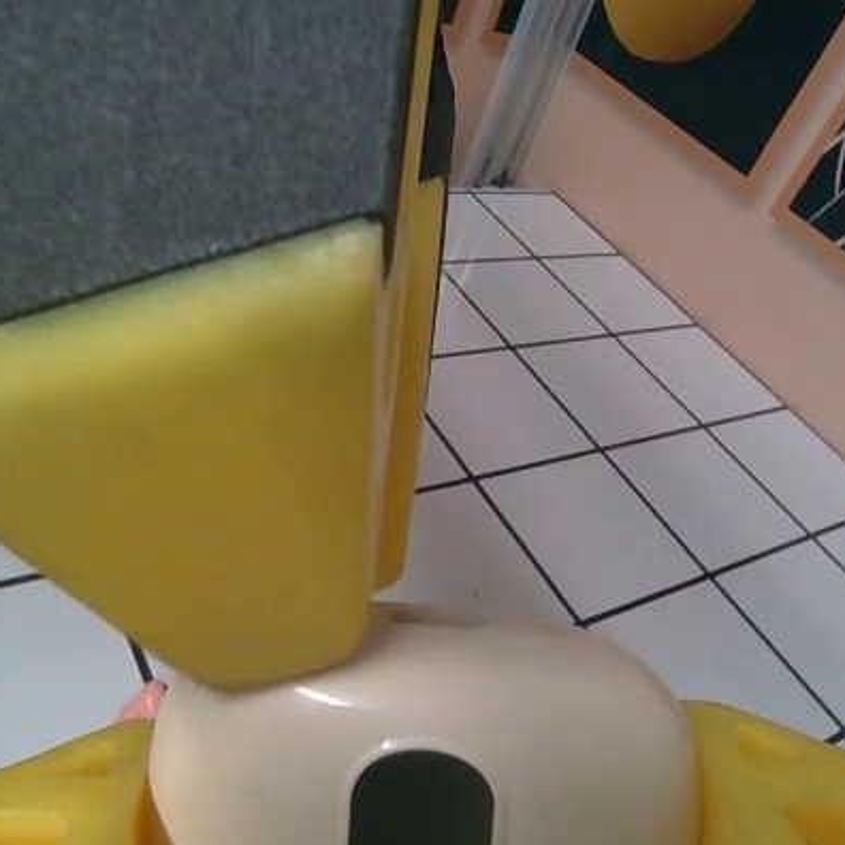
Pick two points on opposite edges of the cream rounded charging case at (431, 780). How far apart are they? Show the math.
Physical span ≈ 4.7 cm
Endpoints: (150, 780), (696, 780)
Apparent span = 696 - 150 = 546 px
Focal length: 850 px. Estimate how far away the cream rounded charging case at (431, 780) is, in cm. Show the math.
Depth = focal length * physical span / apparent span = 850 * 4.7 / 546 = 7.3 cm
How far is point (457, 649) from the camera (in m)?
0.074
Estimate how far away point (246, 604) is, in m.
0.063
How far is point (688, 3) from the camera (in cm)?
64.3
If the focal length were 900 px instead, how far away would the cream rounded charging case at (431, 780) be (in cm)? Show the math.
Depth = focal length * physical span / apparent span = 900 * 4.7 / 546 = 7.7 cm
